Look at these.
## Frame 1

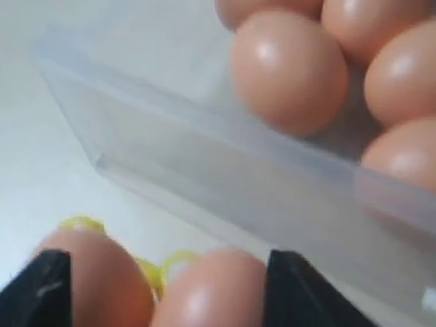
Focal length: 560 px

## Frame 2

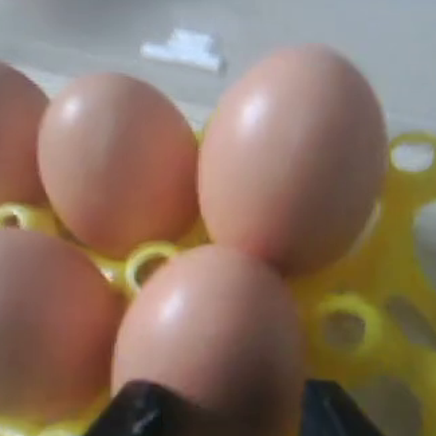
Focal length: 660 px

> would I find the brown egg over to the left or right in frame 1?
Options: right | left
right
